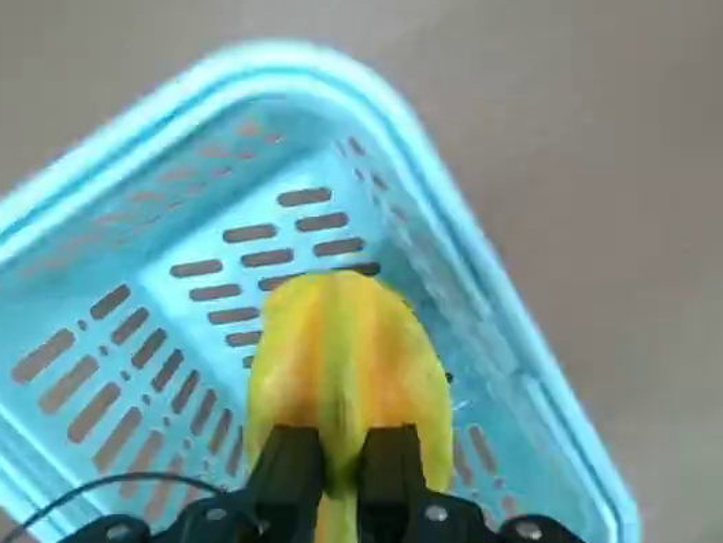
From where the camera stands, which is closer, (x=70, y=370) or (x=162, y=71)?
(x=70, y=370)

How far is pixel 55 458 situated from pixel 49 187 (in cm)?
13.0

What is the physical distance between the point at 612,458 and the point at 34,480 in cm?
43.3

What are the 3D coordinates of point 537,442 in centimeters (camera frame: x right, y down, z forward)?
(9.7, 9.4, 28.5)

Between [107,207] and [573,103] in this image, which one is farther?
[573,103]

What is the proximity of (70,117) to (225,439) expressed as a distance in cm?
24.0

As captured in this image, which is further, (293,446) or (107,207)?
(107,207)

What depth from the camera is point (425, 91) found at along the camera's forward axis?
0.365 meters

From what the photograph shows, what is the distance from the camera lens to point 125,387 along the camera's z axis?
308mm

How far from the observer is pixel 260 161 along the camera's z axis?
0.336 meters

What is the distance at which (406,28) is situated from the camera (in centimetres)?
35.3

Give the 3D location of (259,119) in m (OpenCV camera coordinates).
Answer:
(-0.041, -0.061, 0.217)

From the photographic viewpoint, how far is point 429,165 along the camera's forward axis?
0.653 ft

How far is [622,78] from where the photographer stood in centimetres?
37.0

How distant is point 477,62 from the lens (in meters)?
0.362

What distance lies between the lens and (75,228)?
0.217 m

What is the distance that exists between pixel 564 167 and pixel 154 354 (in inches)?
12.39
